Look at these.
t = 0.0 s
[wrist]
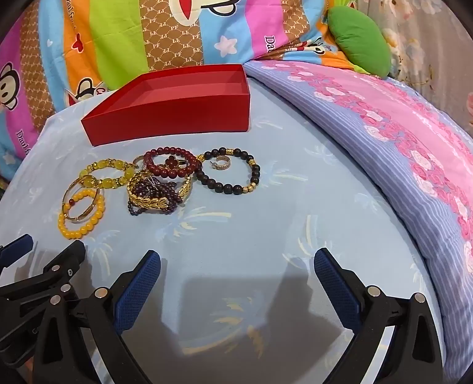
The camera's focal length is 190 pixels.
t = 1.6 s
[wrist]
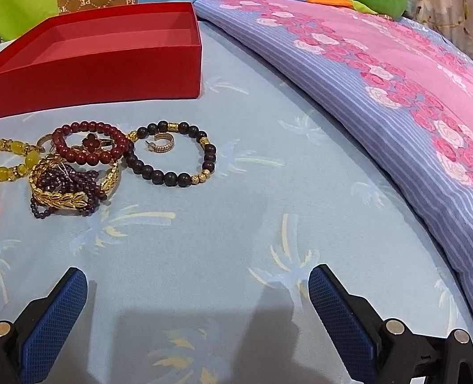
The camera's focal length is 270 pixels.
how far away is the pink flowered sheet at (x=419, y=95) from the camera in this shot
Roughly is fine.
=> 10 in
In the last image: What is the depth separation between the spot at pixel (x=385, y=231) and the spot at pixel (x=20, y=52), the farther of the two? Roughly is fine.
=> 3 in
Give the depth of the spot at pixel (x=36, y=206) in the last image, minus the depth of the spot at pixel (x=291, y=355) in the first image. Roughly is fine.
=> 2 in
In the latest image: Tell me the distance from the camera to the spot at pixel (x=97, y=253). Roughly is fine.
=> 5 in
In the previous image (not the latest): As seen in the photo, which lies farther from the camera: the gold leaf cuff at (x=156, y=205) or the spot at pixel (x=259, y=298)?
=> the gold leaf cuff at (x=156, y=205)
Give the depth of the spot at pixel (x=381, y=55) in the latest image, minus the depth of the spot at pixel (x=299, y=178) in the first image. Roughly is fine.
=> 5 in
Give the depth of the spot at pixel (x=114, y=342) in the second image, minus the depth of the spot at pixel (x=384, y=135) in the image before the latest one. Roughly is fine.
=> -3 in
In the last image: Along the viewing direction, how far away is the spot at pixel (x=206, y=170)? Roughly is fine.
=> 7 in
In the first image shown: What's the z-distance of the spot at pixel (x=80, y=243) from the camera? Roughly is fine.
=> 4 in
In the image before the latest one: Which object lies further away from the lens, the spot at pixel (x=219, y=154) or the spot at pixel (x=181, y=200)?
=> the spot at pixel (x=219, y=154)
